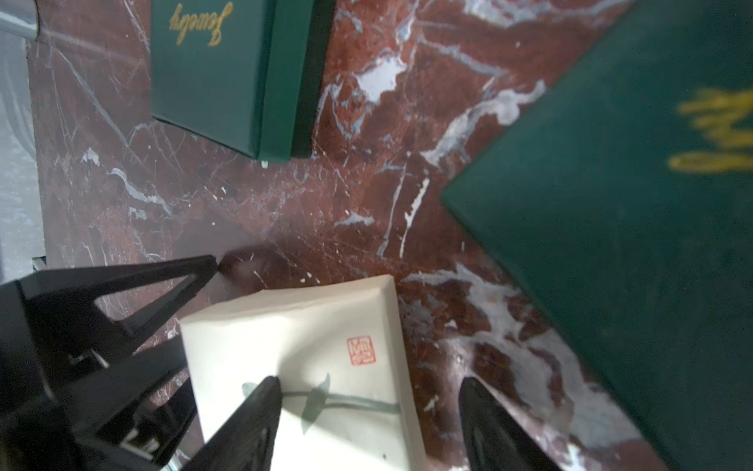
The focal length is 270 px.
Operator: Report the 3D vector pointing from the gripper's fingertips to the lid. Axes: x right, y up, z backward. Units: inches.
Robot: -0.8, 0.7, 0.1
